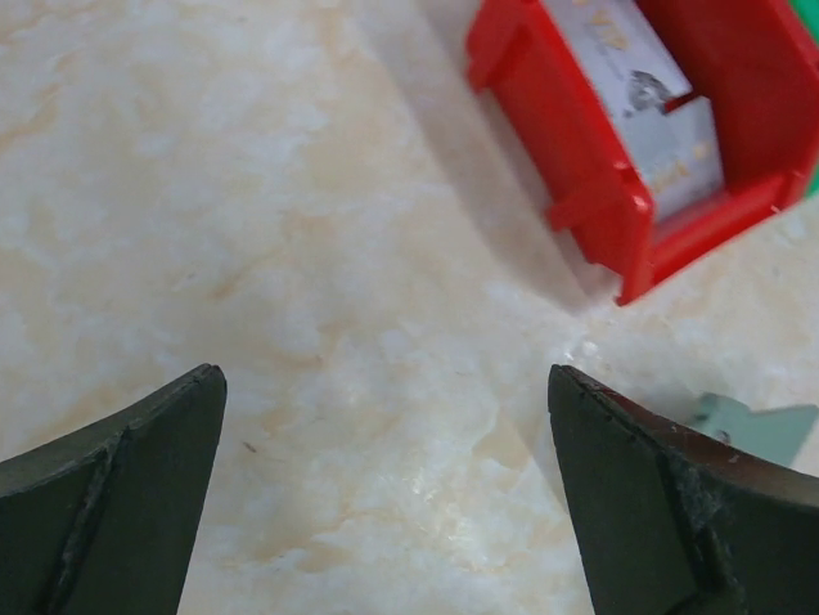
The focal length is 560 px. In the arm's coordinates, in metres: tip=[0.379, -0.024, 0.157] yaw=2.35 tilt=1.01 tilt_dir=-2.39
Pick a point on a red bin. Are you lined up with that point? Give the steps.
Red bin: pixel (603, 219)
Going straight down, the gripper lands at: (372, 384)
Error right in the image ≈ 0.109 m
Error up in the image ≈ 0.078 m
Image right, in the arm's axes = (cos(yaw), sin(yaw)) = (cos(2.35), sin(2.35)) = (-0.703, 0.711)
Image up, in the arm's axes = (-sin(yaw), cos(yaw)) = (-0.711, -0.703)
Move = error right * image right + error up * image up = 0.109 * (-0.703, 0.711) + 0.078 * (-0.711, -0.703) = (-0.132, 0.023) m
Goal = tip + move = (0.379, -0.024) + (-0.132, 0.023) = (0.247, -0.001) m
Distance to move = sqrt((-0.132)^2 + 0.023^2) = 0.134 m
Lined up (within 0.02 m)? 0.134 >= 0.02, so no
